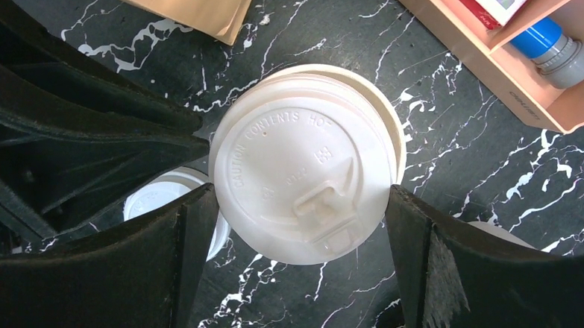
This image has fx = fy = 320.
Q: how far in front of the tool tip is the white lid at pixel (x=301, y=159), along the approach
Use centimetres.
A: 0.6 cm
